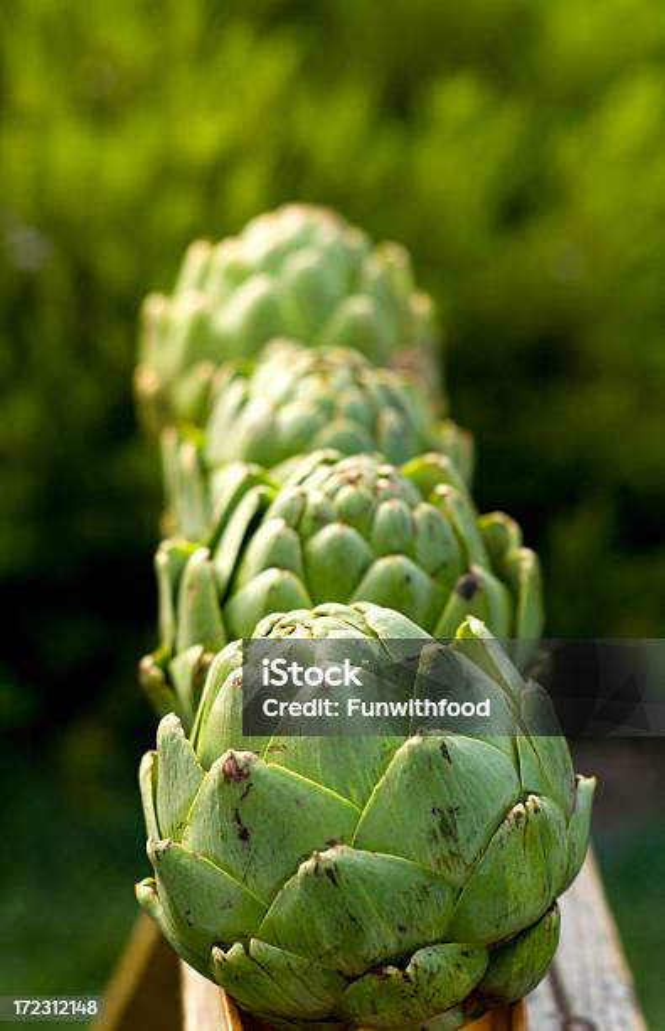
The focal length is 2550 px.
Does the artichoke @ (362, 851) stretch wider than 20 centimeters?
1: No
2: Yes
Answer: 1
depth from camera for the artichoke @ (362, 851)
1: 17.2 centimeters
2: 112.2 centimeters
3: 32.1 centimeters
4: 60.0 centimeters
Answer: 4
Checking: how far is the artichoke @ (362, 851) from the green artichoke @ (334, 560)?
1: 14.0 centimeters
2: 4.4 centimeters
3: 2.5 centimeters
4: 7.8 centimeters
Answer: 1
